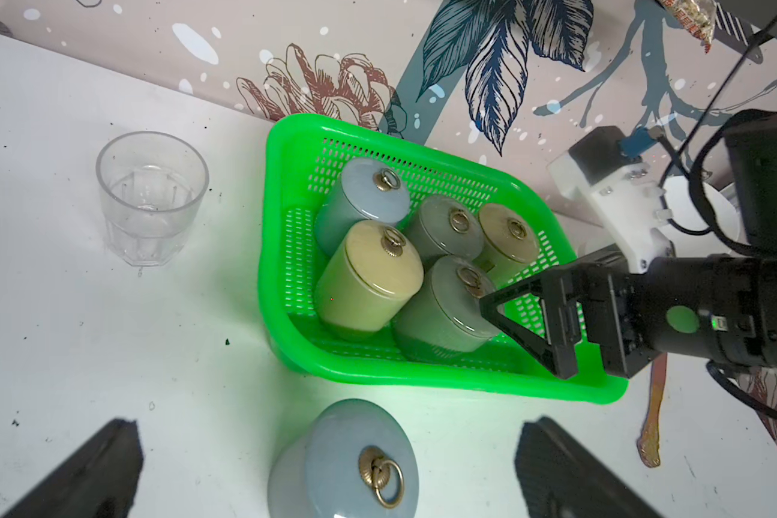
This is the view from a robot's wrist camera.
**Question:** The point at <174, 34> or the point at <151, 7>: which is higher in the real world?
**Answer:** the point at <151, 7>

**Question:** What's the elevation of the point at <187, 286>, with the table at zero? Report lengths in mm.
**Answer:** 0 millimeters

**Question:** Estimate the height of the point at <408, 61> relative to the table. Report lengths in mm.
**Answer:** 122 millimeters

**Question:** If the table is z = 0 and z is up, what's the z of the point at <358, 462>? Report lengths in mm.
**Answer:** 96 millimeters

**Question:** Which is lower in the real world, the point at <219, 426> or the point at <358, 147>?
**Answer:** the point at <219, 426>

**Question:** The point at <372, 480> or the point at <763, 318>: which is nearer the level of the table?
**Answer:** the point at <372, 480>

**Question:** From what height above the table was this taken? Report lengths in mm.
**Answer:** 344 millimeters

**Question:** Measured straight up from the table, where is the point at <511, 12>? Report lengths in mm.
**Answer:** 223 millimeters

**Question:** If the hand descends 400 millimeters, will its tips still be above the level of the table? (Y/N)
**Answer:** N

